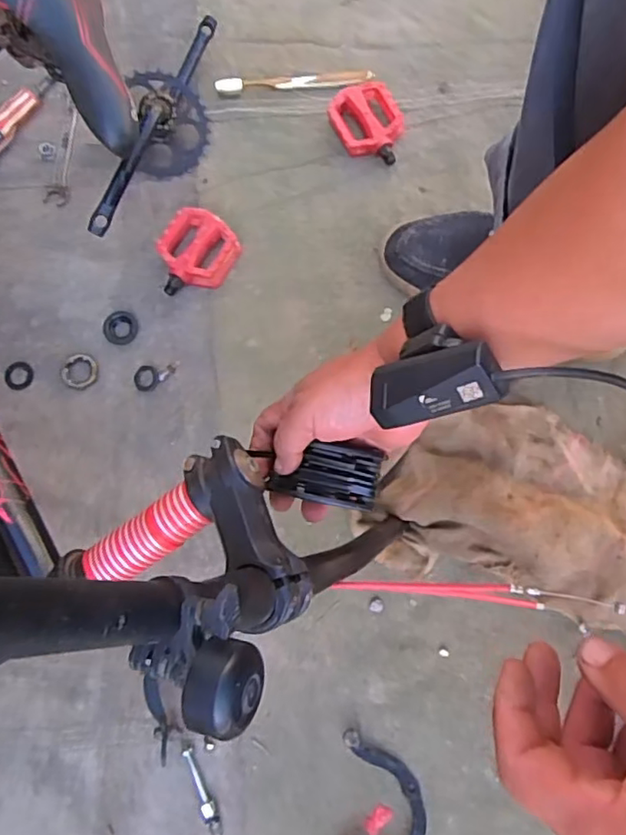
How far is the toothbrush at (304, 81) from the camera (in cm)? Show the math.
Edges: (214, 88), (373, 78)
Physical span parallel to the image plane: about 18.5 cm
Apparent span = sqrt((373 - 214)^2 + (88 - 78)^2) = 159 px
Focal length: about 610 px
Distance from the camera = focal length * physical span / apparent span = 610 * 18.5 / 159 = 71.0 cm
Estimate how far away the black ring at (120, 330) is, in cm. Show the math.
Edges: (102, 328), (138, 328)
Physical span parallel to the image plane: about 3.9 cm
Apparent span = 138 - 102 = 36 px
Distance from the camera = focal length * physical span / apparent span = 610 * 3.9 / 36 = 66.1 cm
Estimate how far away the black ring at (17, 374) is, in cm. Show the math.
Edges: (3, 376), (34, 376)
Physical span parallel to the image plane: about 3.2 cm
Apparent span = 34 - 3 = 31 px
Distance from the camera = focal length * physical span / apparent span = 610 * 3.2 / 31 = 63.0 cm
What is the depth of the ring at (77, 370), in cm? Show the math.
Edges: (60, 372), (99, 372)
Physical span parallel to the image plane: about 4.0 cm
Apparent span = 99 - 60 = 39 px
Distance from the camera = focal length * physical span / apparent span = 610 * 4.0 / 39 = 62.6 cm
